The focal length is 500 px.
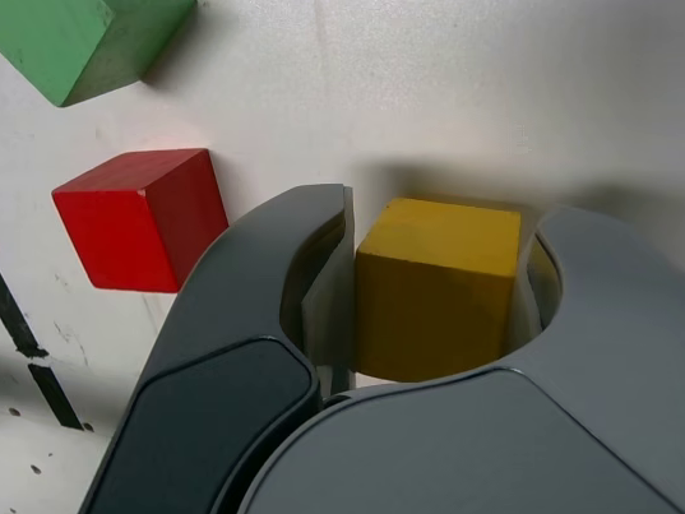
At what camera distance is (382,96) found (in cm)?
16.1

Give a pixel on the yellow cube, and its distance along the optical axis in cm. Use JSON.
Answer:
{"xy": [436, 285], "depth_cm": 11.6}

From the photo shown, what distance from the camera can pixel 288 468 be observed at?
0.057 metres

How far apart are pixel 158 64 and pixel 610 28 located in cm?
14.5

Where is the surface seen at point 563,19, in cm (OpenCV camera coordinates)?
(6.0, -6.5, 13.5)

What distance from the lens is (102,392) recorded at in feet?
0.984

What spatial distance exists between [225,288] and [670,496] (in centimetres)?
6.7

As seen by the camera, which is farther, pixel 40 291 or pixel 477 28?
pixel 40 291

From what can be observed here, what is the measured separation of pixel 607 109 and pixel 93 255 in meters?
0.174

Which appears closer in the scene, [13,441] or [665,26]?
[665,26]

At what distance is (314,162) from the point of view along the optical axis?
180 millimetres

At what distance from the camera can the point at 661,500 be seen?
51 mm

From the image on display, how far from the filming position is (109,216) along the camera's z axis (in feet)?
0.541

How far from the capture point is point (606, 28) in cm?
13.3

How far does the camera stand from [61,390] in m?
0.313

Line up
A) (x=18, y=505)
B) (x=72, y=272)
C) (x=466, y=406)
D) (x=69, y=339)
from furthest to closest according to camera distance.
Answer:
(x=18, y=505), (x=69, y=339), (x=72, y=272), (x=466, y=406)

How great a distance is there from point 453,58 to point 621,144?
0.056 metres

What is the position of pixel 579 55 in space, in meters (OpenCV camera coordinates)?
(0.066, -0.056, 0.138)
